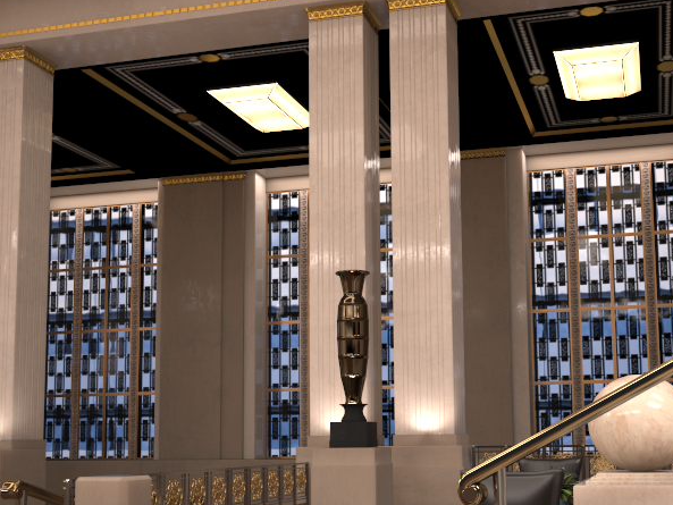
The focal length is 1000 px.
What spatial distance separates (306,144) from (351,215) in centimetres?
703

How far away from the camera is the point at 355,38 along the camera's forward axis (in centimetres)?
1240

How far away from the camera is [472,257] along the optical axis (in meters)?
18.3

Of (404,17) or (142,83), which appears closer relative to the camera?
(404,17)

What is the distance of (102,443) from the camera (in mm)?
20704

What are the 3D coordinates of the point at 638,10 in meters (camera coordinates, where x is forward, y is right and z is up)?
(13.02, 3.91, 3.12)

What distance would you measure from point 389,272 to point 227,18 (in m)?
7.69

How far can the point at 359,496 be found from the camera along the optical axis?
9751mm

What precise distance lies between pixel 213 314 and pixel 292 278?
171 centimetres

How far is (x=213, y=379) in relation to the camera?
19479 millimetres

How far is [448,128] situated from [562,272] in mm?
7369

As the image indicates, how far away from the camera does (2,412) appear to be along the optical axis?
42.7ft

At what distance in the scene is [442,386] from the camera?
1130 centimetres

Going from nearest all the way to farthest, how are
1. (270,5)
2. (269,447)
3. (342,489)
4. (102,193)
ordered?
1. (342,489)
2. (270,5)
3. (269,447)
4. (102,193)

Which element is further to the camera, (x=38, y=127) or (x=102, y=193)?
(x=102, y=193)

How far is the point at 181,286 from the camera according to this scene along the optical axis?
20049 mm

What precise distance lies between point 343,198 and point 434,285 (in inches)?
61.6

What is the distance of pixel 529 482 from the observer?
19.9 feet

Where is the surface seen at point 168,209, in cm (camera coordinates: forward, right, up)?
(2044, -338, 86)

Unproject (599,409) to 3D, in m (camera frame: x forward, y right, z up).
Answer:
(3.92, 1.05, -0.62)

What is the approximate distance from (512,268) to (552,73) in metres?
4.18

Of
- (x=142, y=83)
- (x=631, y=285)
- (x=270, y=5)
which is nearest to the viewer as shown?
(x=270, y=5)

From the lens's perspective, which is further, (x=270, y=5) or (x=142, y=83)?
(x=142, y=83)
